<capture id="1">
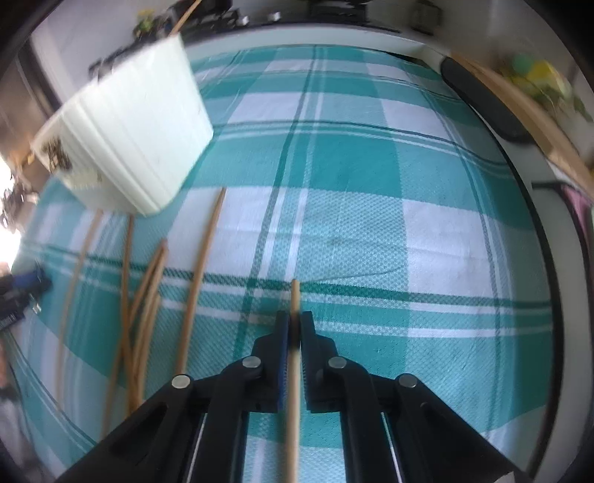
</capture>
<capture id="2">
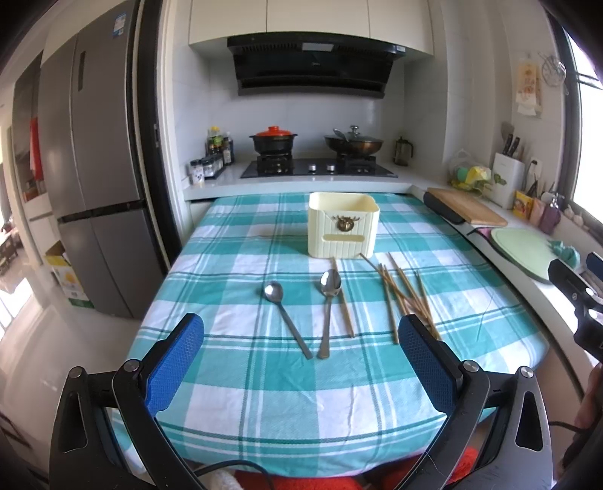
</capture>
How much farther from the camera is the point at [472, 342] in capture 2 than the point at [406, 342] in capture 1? 20.0 cm
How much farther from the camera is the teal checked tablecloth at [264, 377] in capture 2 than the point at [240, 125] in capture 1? 8.3 cm
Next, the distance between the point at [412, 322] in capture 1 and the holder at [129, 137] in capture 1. 22.1 cm
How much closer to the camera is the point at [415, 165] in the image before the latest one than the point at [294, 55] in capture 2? 74.8 cm
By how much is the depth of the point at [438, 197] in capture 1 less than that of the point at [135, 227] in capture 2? 74.4 cm
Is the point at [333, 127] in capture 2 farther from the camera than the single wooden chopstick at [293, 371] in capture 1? Yes
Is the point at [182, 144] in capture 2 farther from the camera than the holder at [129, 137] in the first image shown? Yes
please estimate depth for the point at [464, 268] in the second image 50.8 cm
